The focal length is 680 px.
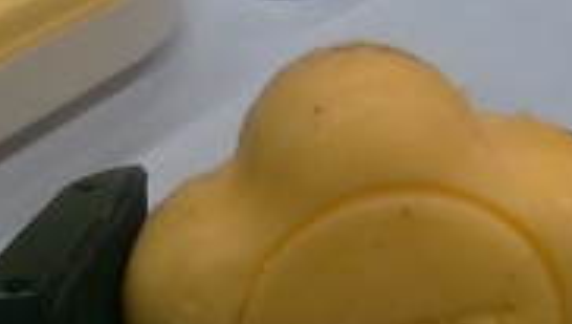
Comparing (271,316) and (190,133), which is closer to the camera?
(271,316)

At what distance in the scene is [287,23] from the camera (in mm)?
171

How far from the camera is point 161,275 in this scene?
72 millimetres

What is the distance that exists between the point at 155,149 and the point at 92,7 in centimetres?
3.4

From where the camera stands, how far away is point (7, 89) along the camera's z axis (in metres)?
0.13

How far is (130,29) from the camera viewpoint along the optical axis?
0.14 metres

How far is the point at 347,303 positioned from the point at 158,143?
0.297 feet

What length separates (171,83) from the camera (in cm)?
16.0

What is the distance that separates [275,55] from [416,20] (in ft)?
0.12

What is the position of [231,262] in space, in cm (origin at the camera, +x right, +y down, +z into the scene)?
(-0.6, 1.0, 6.9)

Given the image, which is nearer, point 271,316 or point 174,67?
point 271,316

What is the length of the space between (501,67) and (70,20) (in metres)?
0.10

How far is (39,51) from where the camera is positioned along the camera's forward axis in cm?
13.0

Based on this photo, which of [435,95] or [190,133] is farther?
[190,133]

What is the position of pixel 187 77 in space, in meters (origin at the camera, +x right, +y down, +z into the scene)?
(-0.023, -0.020, 0.161)

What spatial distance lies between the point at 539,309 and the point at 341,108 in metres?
0.03

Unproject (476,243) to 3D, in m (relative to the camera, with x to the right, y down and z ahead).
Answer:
(0.019, 0.008, 0.067)

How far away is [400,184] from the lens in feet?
0.21

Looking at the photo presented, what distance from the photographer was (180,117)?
155mm

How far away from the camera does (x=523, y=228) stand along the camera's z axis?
68 millimetres
